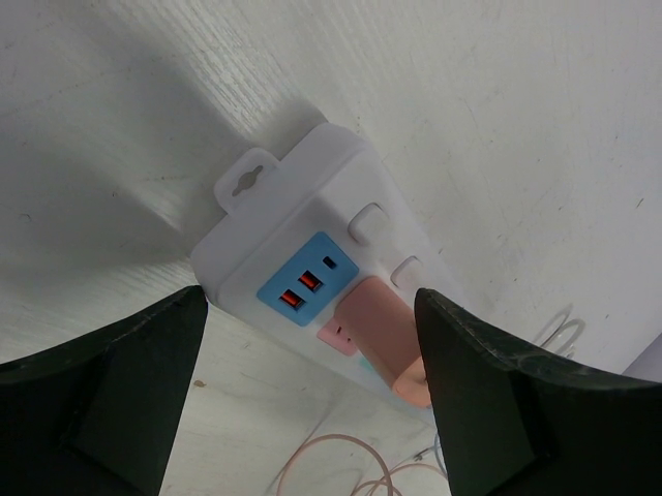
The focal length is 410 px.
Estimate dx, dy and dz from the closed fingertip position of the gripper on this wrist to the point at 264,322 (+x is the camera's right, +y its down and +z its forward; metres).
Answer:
(-0.017, 0.010, 0.004)

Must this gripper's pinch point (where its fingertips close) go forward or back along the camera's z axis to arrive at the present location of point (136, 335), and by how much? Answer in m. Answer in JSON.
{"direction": "back", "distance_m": 0.052}

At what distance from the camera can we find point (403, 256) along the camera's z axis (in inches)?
7.01

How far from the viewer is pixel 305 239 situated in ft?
0.466

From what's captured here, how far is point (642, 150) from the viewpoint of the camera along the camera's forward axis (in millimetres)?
316

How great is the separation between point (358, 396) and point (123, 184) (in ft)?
0.717

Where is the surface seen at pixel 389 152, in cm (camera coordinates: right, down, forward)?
(3.0, -4.5, 18.5)

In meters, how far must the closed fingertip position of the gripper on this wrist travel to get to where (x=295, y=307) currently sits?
0.011

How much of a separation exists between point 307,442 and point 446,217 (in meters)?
0.180

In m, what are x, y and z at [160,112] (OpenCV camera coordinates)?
(-0.051, -0.044, 0.127)

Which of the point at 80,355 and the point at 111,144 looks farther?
the point at 111,144

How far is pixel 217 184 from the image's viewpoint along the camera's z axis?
0.150 metres

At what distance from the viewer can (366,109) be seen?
6.54 inches

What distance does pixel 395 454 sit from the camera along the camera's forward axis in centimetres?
38.4

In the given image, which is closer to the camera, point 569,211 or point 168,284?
point 168,284

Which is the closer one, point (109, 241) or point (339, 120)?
point (109, 241)

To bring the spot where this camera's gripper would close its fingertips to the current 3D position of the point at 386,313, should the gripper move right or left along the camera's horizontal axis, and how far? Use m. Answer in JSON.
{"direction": "right", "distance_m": 0.030}

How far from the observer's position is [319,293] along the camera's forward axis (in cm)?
15.8

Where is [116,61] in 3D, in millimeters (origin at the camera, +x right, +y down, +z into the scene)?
(-59, -54, 114)

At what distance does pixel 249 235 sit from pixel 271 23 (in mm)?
69

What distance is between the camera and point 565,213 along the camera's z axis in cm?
30.5

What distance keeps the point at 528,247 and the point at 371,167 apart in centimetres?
21.1

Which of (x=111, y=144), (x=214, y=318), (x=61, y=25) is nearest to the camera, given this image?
(x=61, y=25)

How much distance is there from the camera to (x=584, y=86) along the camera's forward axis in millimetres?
234

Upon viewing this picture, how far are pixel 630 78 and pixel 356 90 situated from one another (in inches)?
8.27

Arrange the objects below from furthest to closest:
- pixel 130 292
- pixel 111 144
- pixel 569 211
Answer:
1. pixel 569 211
2. pixel 130 292
3. pixel 111 144

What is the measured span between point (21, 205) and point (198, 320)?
0.212ft
